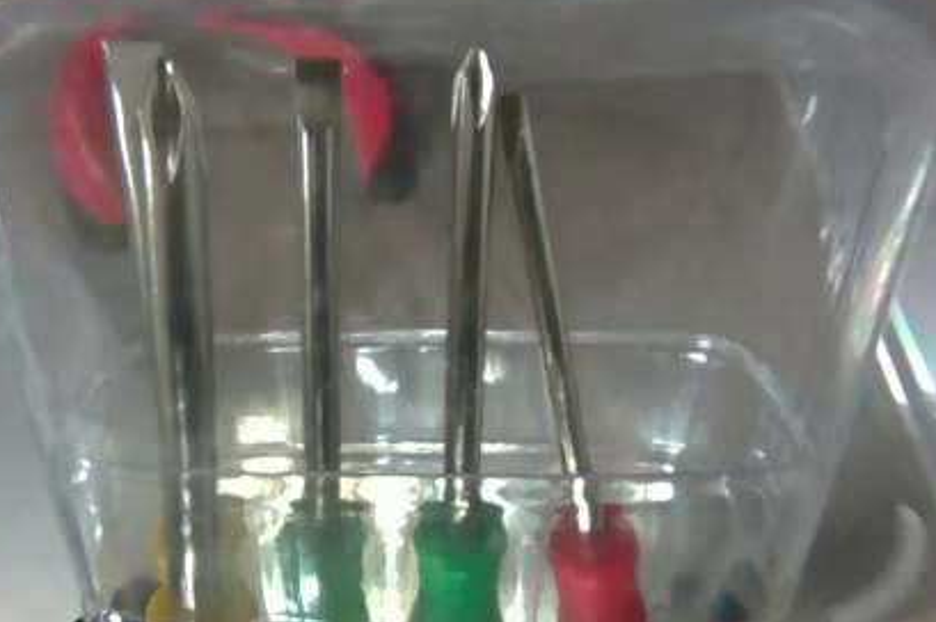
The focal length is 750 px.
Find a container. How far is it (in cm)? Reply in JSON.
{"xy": [731, 92], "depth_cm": 14.3}
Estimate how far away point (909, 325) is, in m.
0.156
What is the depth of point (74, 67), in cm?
16.0
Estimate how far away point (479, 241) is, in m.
0.162
